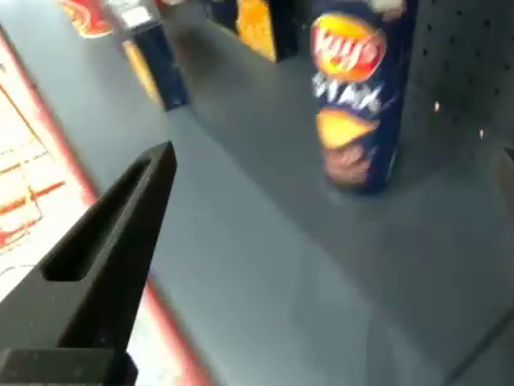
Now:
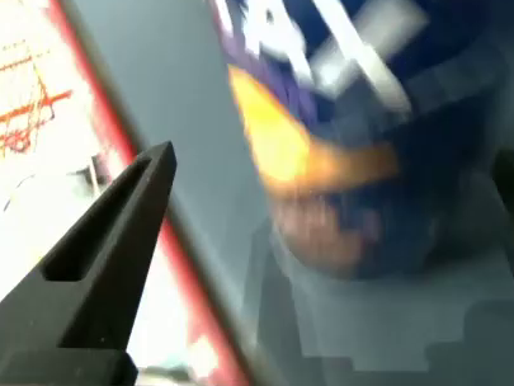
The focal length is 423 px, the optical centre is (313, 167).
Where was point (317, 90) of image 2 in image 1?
moved
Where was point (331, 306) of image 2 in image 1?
[253, 326]
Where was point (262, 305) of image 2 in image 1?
[217, 330]
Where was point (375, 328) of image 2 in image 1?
[276, 335]
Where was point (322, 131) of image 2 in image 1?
moved
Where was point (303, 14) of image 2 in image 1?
moved
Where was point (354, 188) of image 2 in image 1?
moved
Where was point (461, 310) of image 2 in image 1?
[319, 320]
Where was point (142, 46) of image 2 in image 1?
hidden
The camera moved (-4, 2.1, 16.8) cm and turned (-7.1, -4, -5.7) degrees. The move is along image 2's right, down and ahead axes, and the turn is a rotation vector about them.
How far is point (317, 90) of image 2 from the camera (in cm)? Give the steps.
Match in image 1: it moved, so can't triangulate
Depth by eye ≈ 9.1 cm
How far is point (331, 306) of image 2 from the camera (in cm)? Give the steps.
Match in image 1: (253, 326)
Lens distortion: small
With the camera's turn undone = (253, 326) rotated by (7.1, 4, 5.7) degrees = (272, 263)
Shift in x = 272 − 331 = -59 px
Pixels from centre = 272 − 313 = -41 px
Depth = (focal length × move right − pixels from centre × move ahead) / shift = (423 × (-4) − (-41) × 16.8) / (-59) = (-1692 − (-688.8)) / (-59) = -1003.2 / (-59) = 17.0 cm
